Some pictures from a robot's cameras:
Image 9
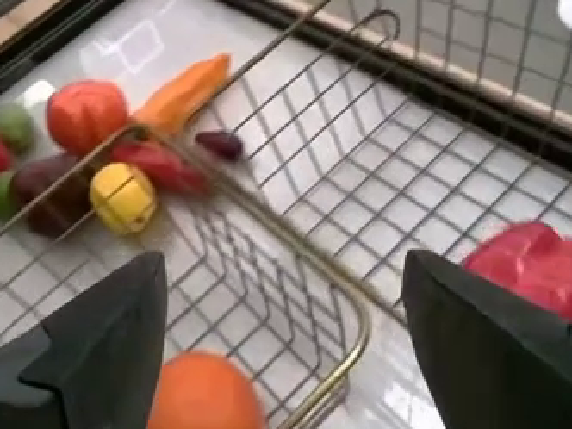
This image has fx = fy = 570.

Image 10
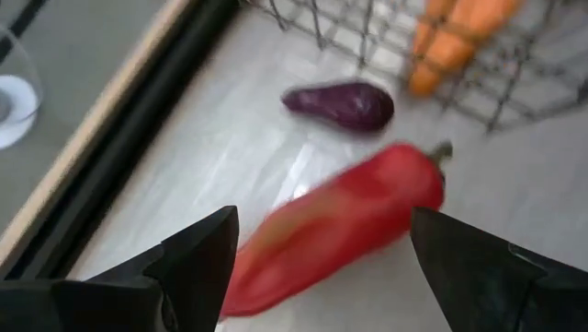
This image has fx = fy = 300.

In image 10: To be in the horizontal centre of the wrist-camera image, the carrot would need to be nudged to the left.
